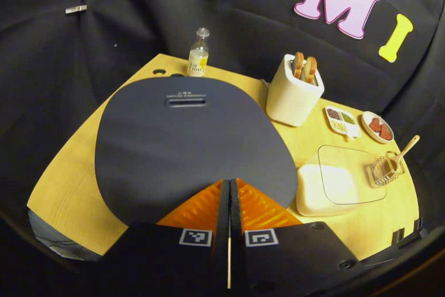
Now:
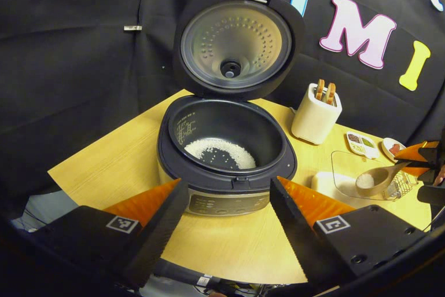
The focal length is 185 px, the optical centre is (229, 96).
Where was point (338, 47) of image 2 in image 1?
[316, 14]
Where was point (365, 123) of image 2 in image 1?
[342, 93]
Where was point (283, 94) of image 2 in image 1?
[252, 63]
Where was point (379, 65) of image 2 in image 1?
[359, 35]
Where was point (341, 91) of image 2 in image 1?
[319, 64]
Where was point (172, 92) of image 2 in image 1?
[131, 71]
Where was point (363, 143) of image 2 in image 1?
[344, 120]
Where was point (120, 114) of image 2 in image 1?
[79, 107]
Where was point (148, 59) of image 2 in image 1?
[97, 40]
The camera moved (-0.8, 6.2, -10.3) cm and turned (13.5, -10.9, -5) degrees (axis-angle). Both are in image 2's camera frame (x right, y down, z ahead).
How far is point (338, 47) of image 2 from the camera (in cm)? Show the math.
Match in image 1: (316, 14)
Lens distortion: too large to triangulate
Depth ≈ 69.1 cm
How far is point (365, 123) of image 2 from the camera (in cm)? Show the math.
Match in image 1: (342, 93)
Lens distortion: too large to triangulate
Depth ≈ 72.9 cm
